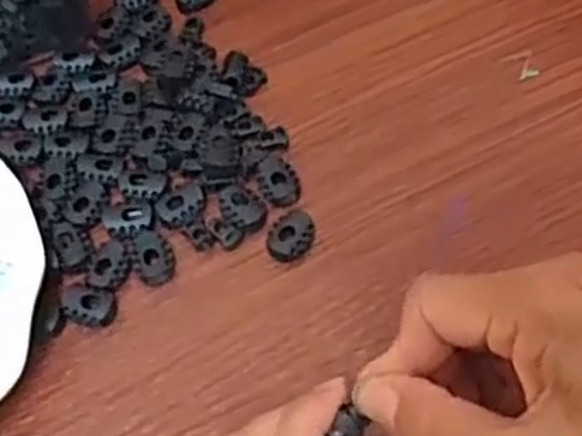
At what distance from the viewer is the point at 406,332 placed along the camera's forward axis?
0.277 meters

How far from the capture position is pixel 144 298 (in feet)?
1.180

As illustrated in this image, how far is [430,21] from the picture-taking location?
42.6 centimetres

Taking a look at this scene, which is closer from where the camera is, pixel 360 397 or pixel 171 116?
pixel 360 397

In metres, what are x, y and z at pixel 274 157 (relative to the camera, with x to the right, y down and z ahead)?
(-0.007, -0.027, 0.384)

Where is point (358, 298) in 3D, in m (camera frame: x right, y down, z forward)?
(0.027, 0.033, 0.359)

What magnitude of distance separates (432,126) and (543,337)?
0.169 m

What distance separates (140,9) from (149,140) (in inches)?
3.24

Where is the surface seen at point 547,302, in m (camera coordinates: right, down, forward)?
(0.071, 0.024, 0.247)

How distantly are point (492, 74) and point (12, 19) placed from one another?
0.763ft

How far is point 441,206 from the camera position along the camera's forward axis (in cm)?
37.5

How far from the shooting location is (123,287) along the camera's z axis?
36.0 cm

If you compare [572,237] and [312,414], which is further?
[572,237]

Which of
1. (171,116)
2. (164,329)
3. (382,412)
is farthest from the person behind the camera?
(171,116)

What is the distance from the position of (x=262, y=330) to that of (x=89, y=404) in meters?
0.075

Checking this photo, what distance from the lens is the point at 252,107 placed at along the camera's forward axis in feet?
1.316

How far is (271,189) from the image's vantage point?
375 mm

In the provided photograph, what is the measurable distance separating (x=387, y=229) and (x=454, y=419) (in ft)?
0.424

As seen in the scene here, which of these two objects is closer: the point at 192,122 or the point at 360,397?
the point at 360,397

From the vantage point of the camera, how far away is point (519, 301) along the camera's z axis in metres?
0.250

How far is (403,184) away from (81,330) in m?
0.152

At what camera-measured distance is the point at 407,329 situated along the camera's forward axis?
278 mm

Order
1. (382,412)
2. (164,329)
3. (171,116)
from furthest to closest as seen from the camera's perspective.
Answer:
(171,116) > (164,329) > (382,412)
